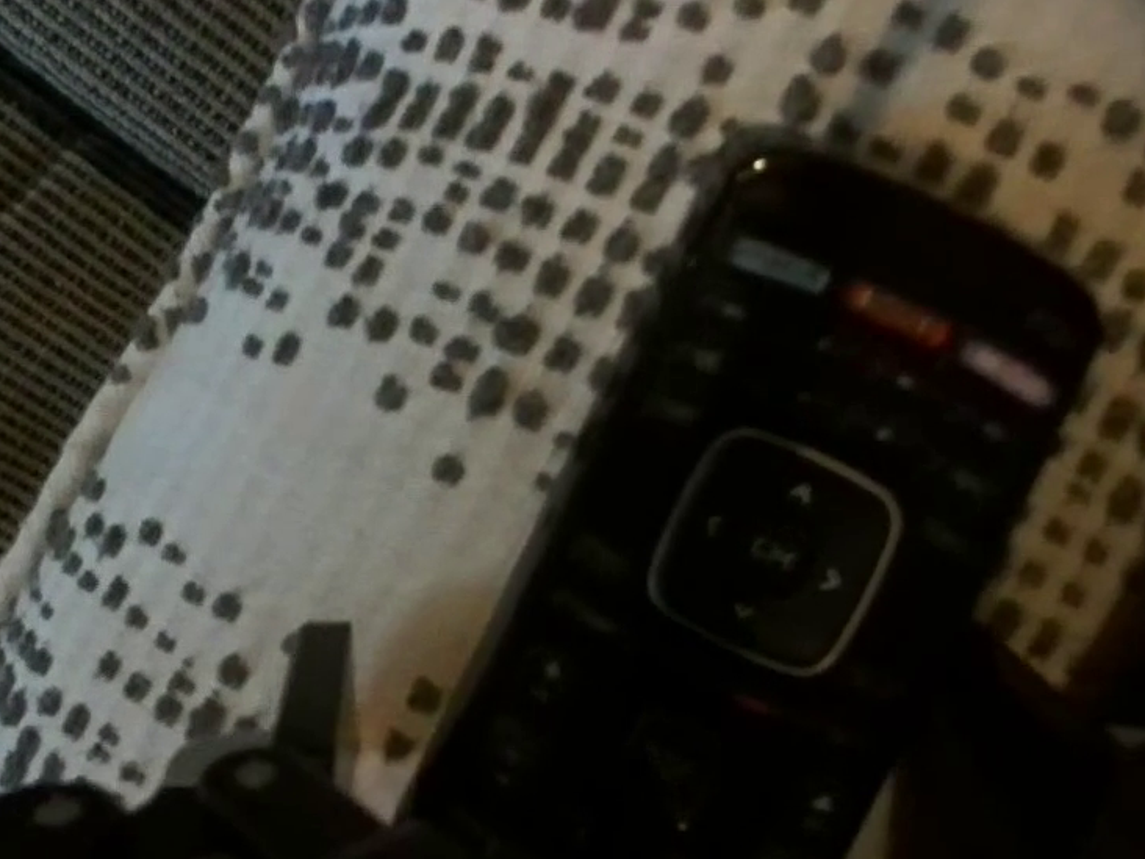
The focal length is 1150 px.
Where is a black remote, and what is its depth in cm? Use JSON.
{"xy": [820, 437], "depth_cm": 13.9}
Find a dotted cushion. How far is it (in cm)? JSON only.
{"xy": [507, 111], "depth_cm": 16.8}
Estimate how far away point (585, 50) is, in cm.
16.6
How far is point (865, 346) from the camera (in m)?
0.137
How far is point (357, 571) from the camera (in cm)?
16.3
